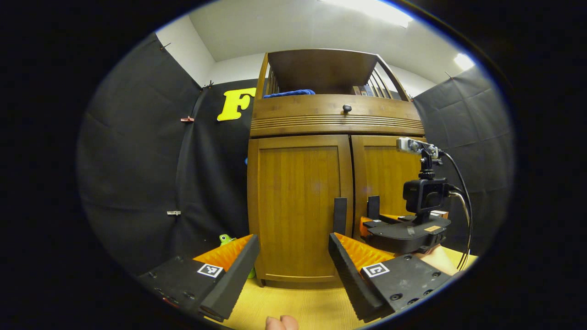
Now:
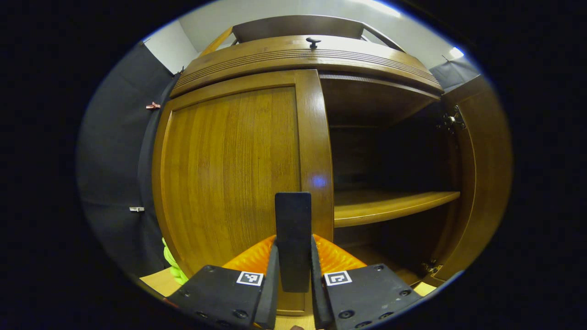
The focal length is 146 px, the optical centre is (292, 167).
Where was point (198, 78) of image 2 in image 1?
[274, 127]
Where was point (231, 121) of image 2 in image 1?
[307, 165]
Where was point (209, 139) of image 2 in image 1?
[295, 173]
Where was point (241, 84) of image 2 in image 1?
[309, 142]
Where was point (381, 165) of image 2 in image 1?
hidden
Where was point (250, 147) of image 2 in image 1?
[318, 179]
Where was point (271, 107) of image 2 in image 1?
[327, 159]
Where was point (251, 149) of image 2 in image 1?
[318, 180]
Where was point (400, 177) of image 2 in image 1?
hidden
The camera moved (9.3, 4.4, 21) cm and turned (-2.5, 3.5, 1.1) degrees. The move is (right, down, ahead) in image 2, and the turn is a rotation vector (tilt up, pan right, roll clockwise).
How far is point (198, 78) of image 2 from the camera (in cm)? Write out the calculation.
Same point in image 1: (274, 127)
Lens distortion: too large to triangulate
Depth by eye ≈ 18.1 cm
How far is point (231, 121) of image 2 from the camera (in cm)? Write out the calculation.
Same point in image 1: (307, 165)
Lens distortion: too large to triangulate
Depth by eye ≈ 17.0 cm
